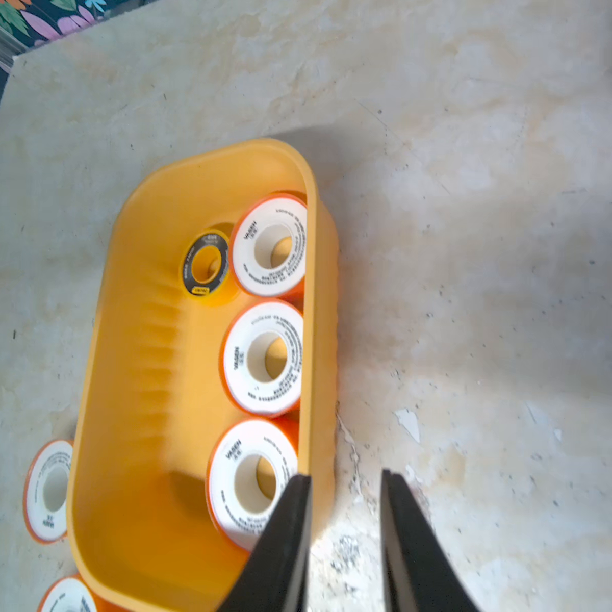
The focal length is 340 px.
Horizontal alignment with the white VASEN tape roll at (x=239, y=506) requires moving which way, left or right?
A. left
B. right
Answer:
A. left
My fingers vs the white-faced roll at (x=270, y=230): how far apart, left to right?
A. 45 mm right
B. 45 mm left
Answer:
B. 45 mm left
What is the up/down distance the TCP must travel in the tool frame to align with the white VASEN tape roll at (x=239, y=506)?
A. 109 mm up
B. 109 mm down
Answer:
B. 109 mm down
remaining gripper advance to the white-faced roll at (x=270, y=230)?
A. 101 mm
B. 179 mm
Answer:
B. 179 mm
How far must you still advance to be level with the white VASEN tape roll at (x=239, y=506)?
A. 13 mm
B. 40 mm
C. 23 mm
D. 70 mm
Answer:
D. 70 mm
